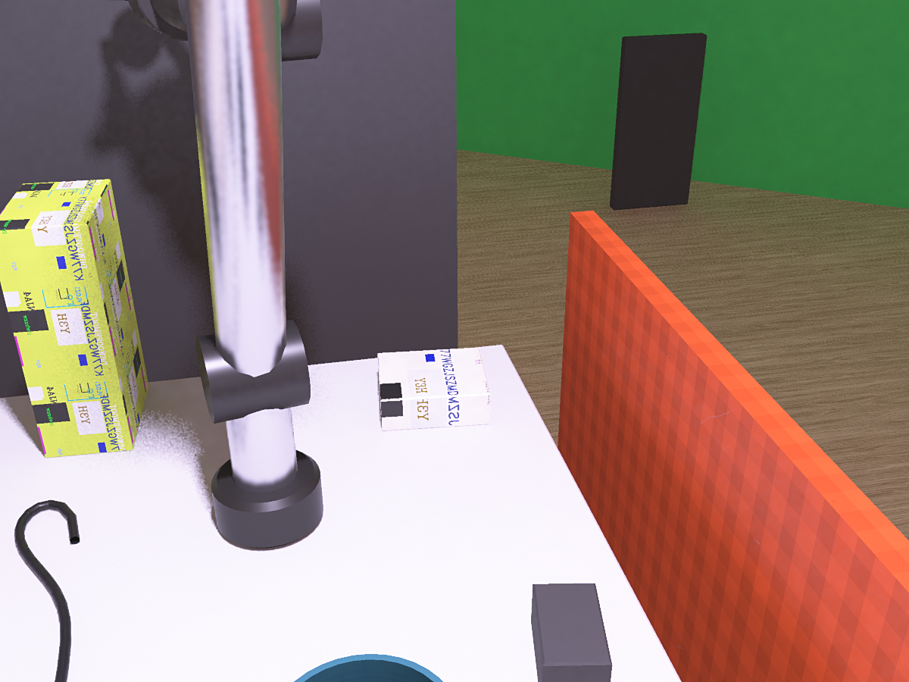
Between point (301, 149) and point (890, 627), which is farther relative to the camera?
point (301, 149)

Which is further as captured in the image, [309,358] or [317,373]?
[309,358]

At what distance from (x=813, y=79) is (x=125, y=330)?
2.990 metres

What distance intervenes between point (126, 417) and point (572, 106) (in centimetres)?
311.2

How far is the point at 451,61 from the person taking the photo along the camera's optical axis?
938 millimetres

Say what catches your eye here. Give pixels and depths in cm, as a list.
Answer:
- block (569, 633): 48.4 cm

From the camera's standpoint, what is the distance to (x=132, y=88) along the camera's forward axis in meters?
0.889

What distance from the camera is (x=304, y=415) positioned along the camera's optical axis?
2.367ft

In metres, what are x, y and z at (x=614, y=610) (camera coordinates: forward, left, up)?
(0.540, -0.091, -0.153)

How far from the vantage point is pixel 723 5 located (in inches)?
125.45

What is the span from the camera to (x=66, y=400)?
0.655 meters

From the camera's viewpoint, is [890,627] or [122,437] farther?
[122,437]

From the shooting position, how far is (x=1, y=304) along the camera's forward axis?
959 millimetres

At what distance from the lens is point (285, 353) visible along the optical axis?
0.545 meters

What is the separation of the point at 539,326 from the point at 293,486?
1.922 meters

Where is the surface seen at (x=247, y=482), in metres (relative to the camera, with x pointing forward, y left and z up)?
(0.579, 0.126, -0.086)

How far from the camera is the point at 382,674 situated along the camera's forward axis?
1.248 ft
